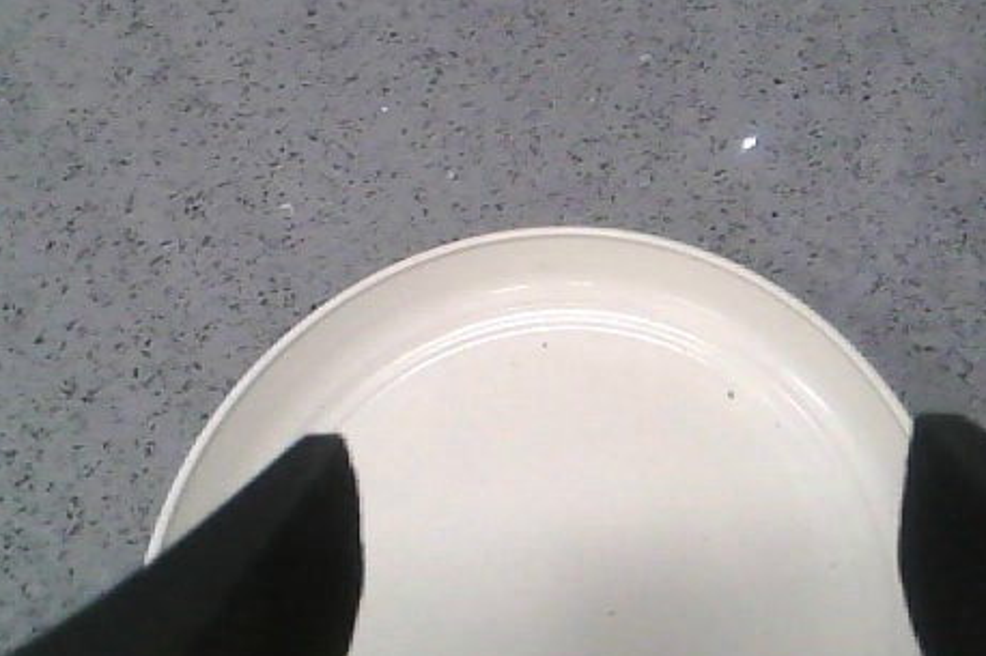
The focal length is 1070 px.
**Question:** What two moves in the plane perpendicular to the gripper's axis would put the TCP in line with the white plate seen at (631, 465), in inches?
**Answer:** right by 0.1 in and down by 3.8 in

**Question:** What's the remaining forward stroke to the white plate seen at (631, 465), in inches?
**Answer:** 5.8 in

